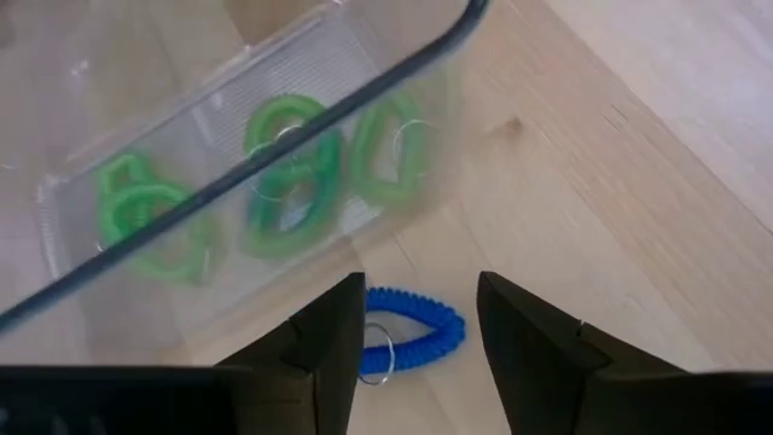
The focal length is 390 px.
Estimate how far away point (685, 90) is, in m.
0.169
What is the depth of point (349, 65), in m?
0.209
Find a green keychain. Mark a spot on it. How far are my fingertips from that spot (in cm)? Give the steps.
Where the fingertips would meet: pixel (426, 290), depth ~ 11.0 cm
Green keychain: pixel (388, 193), depth ~ 18.4 cm
Forward = object depth - fingertip depth = 18.4 - 11.0 = 7.4 cm
Right of the fingertips ~ -1.1 cm
Down from the fingertips ~ -3.2 cm
Distance = sqrt(forward**2 + right**2 + down**2) = sqrt(7.4**2 + (-1.1)**2 + (-3.2)**2) = 8.1 cm
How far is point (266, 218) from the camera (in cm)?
19.3
